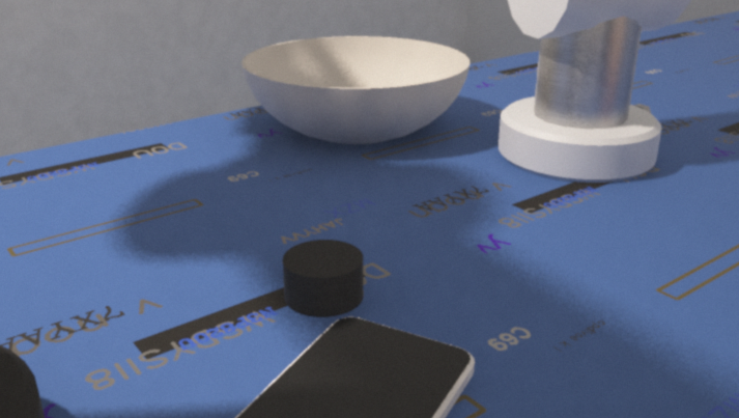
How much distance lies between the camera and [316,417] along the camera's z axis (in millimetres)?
301

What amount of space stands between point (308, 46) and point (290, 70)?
3.2cm

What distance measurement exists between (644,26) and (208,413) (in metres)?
0.425

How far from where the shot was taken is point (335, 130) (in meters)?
0.588

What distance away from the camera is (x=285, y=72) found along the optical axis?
70.7cm

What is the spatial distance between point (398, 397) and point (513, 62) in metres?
0.672

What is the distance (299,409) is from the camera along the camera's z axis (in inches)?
12.05

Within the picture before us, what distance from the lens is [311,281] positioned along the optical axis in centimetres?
37.6

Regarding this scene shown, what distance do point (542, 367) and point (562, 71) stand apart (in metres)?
0.280

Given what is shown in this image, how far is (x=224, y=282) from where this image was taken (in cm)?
41.7

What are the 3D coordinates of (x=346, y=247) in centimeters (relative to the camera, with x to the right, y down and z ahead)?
(-1.3, 2.1, 40.5)

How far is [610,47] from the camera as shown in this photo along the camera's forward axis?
0.535 meters

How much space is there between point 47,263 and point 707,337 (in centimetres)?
36.9

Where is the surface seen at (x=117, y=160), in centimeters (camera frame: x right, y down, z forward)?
(-20.5, -4.0, 59.6)

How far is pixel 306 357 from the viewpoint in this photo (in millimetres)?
339

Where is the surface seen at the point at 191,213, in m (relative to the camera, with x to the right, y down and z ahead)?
(-0.122, 0.003, 0.503)

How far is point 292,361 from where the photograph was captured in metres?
0.350

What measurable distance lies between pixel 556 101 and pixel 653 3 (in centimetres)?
9.6
